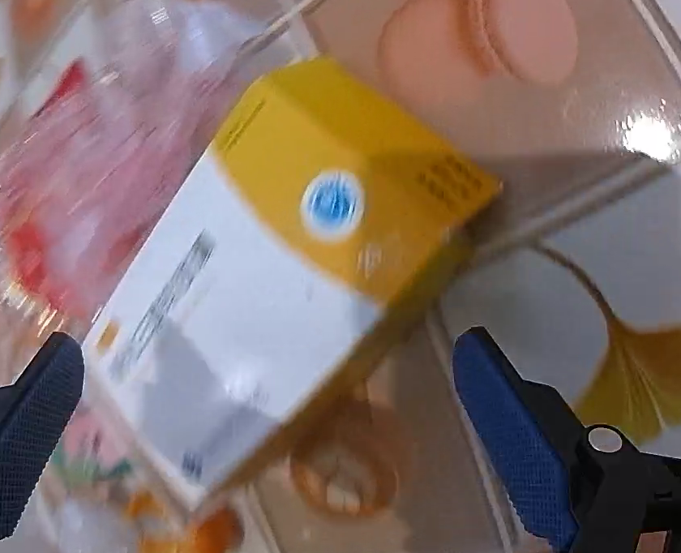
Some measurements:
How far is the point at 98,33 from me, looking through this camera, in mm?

209 mm

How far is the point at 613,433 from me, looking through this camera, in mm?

78 mm

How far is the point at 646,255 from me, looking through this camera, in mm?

116 mm

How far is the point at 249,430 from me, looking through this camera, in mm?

131 mm

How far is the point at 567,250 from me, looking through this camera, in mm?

126 mm

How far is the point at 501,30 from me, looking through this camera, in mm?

125 mm

